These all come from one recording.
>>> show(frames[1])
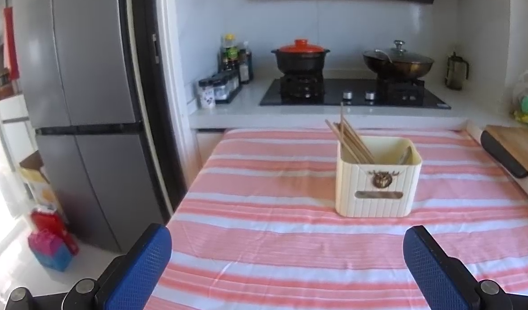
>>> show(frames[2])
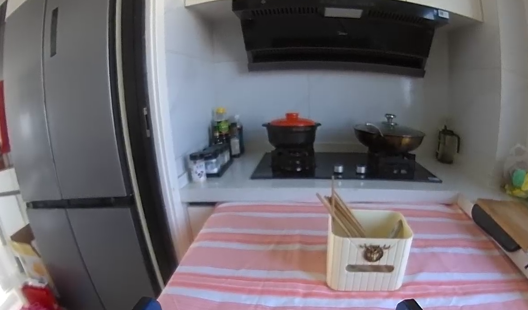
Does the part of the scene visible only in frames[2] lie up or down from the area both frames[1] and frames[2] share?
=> up
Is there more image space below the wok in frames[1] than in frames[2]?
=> yes
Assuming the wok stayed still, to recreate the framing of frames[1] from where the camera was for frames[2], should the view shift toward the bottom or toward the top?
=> toward the bottom
